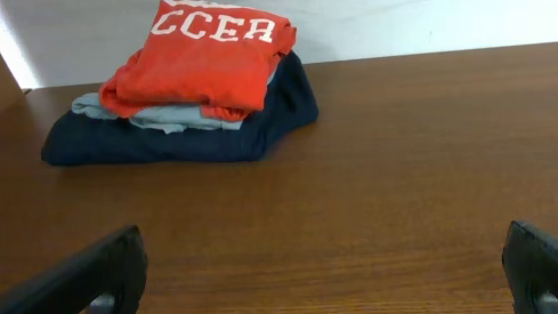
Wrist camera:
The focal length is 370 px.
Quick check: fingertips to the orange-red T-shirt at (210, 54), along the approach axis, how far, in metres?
Close to 0.326 metres.

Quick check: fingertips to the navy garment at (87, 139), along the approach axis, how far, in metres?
Close to 0.283 metres.

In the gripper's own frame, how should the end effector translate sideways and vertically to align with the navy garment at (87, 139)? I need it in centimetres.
It's 26.8 centimetres to the left and 13.7 centimetres down.

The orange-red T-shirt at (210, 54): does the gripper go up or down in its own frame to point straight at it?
It's down.

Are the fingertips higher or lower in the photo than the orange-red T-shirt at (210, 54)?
In the photo, the fingertips appear lower than the orange-red T-shirt at (210, 54).

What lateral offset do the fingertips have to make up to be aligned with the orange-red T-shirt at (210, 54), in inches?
5.1 inches to the left, roughly.

